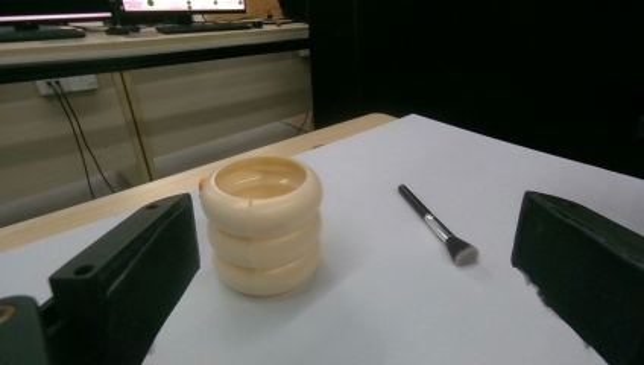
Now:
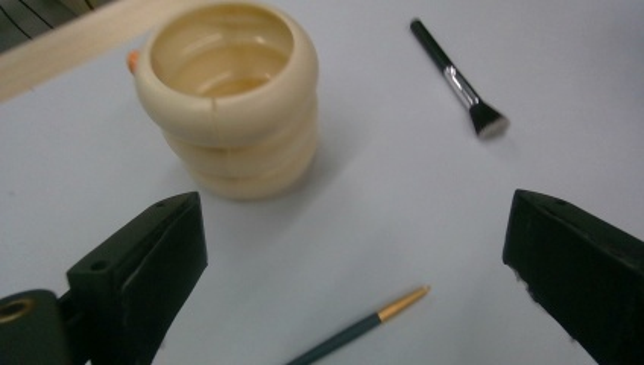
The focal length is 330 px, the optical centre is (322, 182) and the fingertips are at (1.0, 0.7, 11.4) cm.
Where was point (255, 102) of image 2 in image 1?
[277, 205]
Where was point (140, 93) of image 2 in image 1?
[203, 198]
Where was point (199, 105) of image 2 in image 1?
[240, 204]
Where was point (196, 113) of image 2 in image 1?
[237, 208]
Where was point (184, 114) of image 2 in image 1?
[229, 209]
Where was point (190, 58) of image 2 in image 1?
[239, 189]
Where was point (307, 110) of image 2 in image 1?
[312, 220]
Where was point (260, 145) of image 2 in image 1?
[276, 239]
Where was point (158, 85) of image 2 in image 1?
[217, 192]
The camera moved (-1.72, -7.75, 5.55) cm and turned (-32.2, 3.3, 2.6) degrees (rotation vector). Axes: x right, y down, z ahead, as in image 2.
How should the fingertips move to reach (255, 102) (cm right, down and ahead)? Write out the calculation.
Match in image 1: (277, 205)
Lens distortion: small
With the camera's turn undone = (277, 205) rotated by (32.2, -3.3, -2.6) degrees = (246, 7)
Shift in y = 7 − 102 = -95 px
Pixels from centre = 7 − 182 = -175 px
Depth = (focal length × move down − pixels from centre × move ahead) / shift = (330 × (-7.75) − (-175) × 5.55) / (-95) = (-2557.5 − (-971.25)) / (-95) = -1586.25 / (-95) = 16.7 cm
Right of the camera = (x − centre x) × depth / focal length = (255 − 322) × 16.7 / 330 = -3.4 cm
Down from the camera = (y − centre y) × depth / focal length = (102 − 182) × 16.7 / 330 = -4.0 cm
Offset = (right, down, depth) − fingertips = (-3.4, -4.0, 16.7) − (1.0, 0.7, 11.4) = (-4.4, -4.7, 5.3) cm
Is that point where the fingertips would close? no
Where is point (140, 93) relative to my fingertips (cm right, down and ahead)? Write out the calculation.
Match in image 1: (203, 198)
Lens distortion: small
With the camera's turn undone = (203, 198) rotated by (32.2, -3.3, -2.6) degrees = (158, 1)
Shift in y = 1 − 93 = -92 px
Pixels from centre = 1 − 182 = -181 px
Depth = (focal length × move down − pixels from centre × move ahead) / shift = (330 × (-7.75) − (-181) × 5.55) / (-92) = (-2557.5 − (-1004.55)) / (-92) = -1552.95 / (-92) = 16.9 cm
Right of the camera = (x − centre x) × depth / focal length = (140 − 322) × 16.9 / 330 = -9.3 cm
Down from the camera = (y − centre y) × depth / focal length = (93 − 182) × 16.9 / 330 = -4.6 cm
Offset = (right, down, depth) − fingertips = (-9.3, -4.6, 16.9) − (1.0, 0.7, 11.4) = (-10.3, -5.3, 5.5) cm
Is that point where the fingertips would close? no
